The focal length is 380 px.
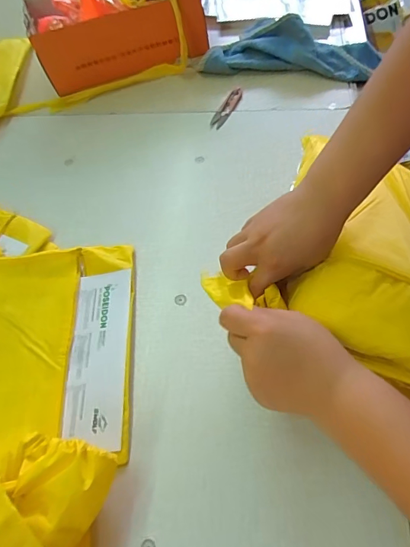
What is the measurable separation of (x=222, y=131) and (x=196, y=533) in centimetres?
54.2

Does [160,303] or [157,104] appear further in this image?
[157,104]

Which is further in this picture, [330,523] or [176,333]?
[176,333]

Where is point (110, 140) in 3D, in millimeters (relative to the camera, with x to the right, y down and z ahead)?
(-157, -227, 654)

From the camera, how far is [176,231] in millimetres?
545

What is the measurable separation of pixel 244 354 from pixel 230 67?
0.587 m

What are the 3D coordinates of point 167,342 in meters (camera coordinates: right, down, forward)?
(-0.042, 0.081, 0.471)

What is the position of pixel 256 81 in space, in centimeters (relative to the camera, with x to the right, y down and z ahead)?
(9.6, -35.8, 68.3)

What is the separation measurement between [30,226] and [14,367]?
0.650 ft

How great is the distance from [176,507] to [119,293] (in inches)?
9.62

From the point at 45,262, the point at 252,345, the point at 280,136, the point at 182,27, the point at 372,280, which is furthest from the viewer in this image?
the point at 182,27

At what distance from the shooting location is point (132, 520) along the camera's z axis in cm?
39.5

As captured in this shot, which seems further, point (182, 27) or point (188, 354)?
point (182, 27)

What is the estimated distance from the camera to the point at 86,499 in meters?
0.339

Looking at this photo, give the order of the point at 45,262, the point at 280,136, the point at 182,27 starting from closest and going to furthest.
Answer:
the point at 45,262, the point at 280,136, the point at 182,27

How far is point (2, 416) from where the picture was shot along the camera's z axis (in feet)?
1.511

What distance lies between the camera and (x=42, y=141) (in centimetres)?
65.7

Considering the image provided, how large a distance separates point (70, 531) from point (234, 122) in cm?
57.3

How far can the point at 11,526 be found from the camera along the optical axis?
32.2 centimetres

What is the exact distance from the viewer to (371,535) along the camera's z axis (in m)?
0.349

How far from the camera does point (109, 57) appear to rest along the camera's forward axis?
27.78 inches

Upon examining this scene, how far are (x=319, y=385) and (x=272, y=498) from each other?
16.3 cm

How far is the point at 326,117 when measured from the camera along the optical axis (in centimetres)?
61.9
